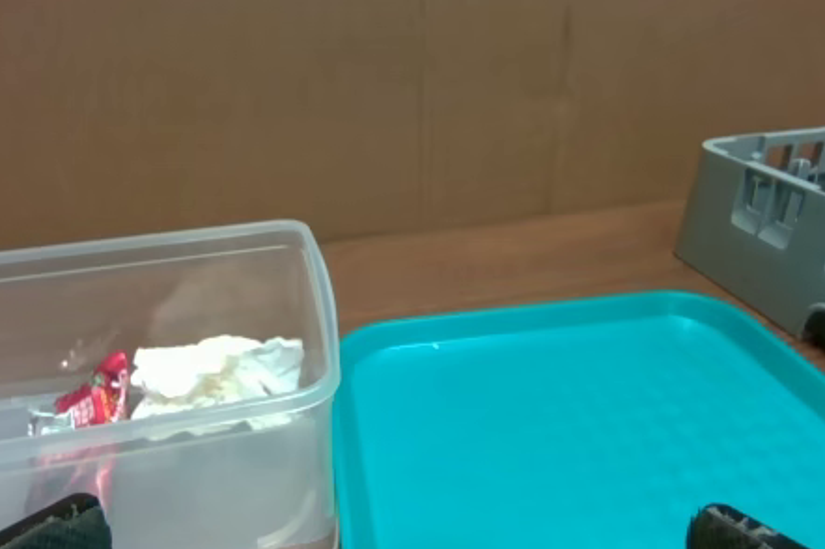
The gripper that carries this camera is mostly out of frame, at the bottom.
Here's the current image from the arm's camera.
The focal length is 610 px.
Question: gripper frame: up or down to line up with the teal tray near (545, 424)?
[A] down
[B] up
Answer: [A] down

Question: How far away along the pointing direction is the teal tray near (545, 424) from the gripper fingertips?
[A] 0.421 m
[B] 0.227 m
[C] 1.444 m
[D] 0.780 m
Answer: [B] 0.227 m

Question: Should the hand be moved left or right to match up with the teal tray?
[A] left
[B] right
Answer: [B] right

